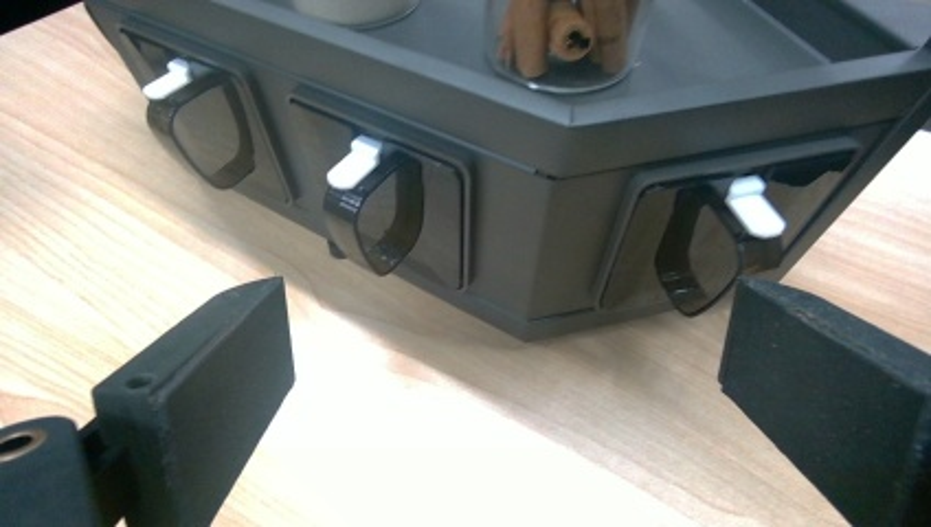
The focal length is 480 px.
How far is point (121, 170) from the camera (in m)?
0.297
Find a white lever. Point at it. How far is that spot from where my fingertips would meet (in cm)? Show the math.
Where the fingertips would meet: pixel (502, 291), depth ≈ 11.2 cm
White lever: pixel (752, 207), depth ≈ 14.8 cm
Forward = object depth - fingertip depth = 14.8 - 11.2 = 3.6 cm
Right of the fingertips ≈ 8.1 cm
Down from the fingertips ≈ -2.4 cm
Distance = sqrt(forward^2 + right^2 + down^2) = sqrt(3.6^2 + 8.1^2 + (-2.4)^2) = 9.2 cm
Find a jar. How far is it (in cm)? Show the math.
Pixel: (561, 42)
Edge pixels: (486, 46), (640, 46)
Apparent size = 640 - 486 = 154 px
True size ≈ 5.1 cm
Distance = focal length * true size / apparent size = 480 * 5.1 / 154 = 15.9 cm
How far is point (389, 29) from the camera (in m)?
0.189
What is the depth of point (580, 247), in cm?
16.5
